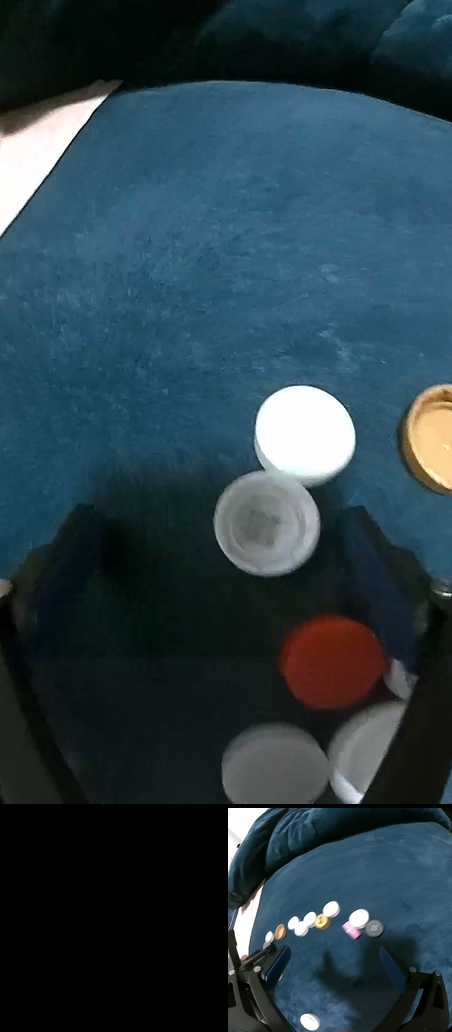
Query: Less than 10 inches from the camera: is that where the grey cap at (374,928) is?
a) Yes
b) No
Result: a)
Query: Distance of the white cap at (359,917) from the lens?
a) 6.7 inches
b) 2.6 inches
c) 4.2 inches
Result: a)
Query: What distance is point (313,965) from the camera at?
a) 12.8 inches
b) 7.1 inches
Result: b)
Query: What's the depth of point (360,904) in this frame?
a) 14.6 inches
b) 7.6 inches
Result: b)
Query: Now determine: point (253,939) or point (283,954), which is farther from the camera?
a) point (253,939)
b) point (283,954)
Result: a)
